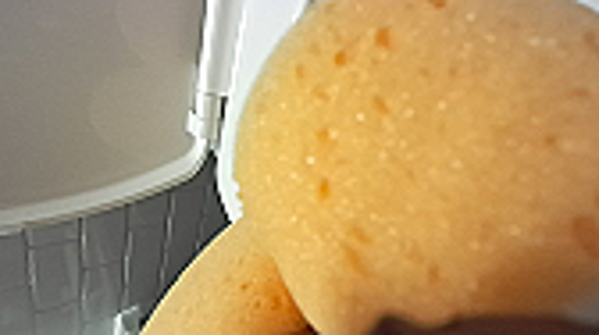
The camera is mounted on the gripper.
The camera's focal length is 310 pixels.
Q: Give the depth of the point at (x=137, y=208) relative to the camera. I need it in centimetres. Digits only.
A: 63.0
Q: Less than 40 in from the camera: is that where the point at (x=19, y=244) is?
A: Yes.
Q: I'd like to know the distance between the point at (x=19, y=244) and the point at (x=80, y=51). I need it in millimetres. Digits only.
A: 452
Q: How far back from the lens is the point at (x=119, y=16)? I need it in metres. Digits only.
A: 0.258
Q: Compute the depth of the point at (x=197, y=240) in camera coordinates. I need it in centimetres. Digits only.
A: 76.4
